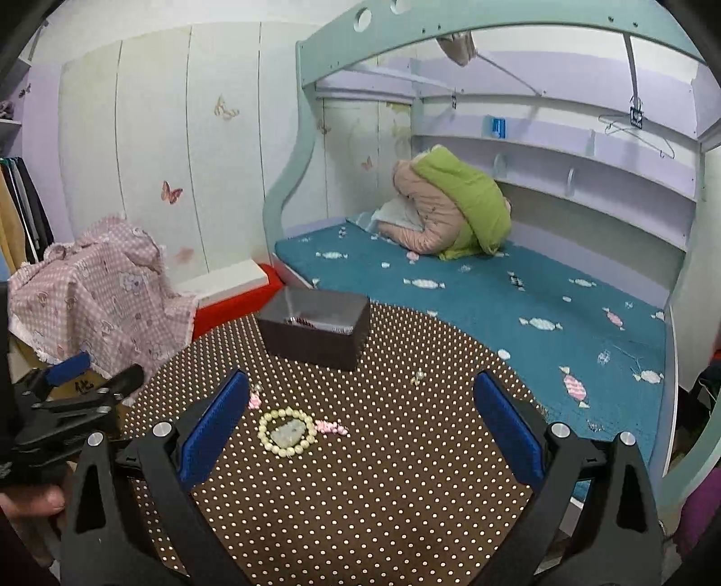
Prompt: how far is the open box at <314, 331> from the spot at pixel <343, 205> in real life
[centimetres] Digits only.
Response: 154.2

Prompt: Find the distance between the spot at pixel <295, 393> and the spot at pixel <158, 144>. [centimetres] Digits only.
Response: 141.1

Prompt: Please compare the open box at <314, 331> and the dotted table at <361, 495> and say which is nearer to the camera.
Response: dotted table

